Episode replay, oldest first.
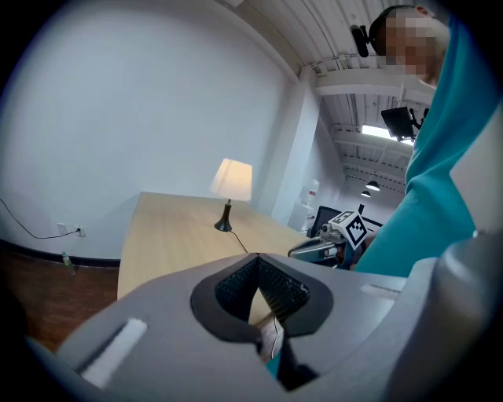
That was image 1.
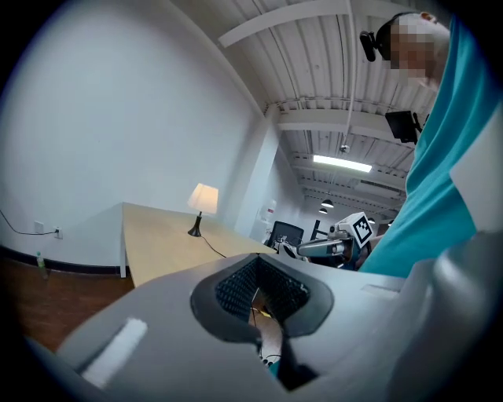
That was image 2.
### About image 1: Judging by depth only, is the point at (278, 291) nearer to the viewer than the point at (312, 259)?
Yes

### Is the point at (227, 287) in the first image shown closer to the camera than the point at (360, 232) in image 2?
Yes

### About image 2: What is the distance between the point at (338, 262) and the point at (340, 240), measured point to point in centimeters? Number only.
6.1

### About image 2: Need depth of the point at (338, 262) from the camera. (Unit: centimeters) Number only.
23.8

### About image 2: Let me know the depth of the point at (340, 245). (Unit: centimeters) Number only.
23.0

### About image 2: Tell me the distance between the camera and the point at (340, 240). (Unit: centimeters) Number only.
23.6

